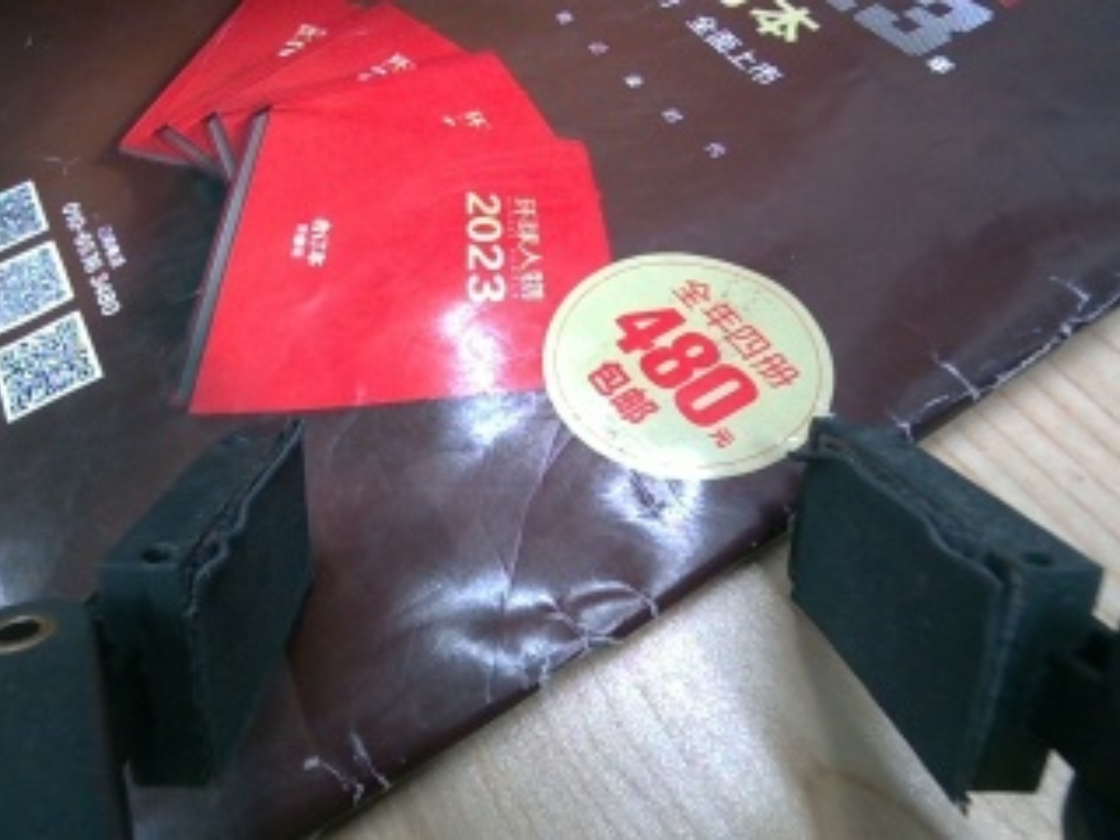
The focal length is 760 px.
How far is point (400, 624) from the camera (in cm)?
9.9
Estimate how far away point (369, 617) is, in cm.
10.0
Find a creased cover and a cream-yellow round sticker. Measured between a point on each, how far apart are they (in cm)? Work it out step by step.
Creased cover: pixel (946, 162), depth ≈ 13.4 cm
Cream-yellow round sticker: pixel (684, 351), depth ≈ 11.6 cm
Difference across the image ≈ 6.2 cm
Depth difference = 13.4 - 11.6 = 1.8 cm
Straight-line distance = √(difference across the image² + depth difference²) = √(6.2² + 1.8²) = 6.5 cm
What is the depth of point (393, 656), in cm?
9.8
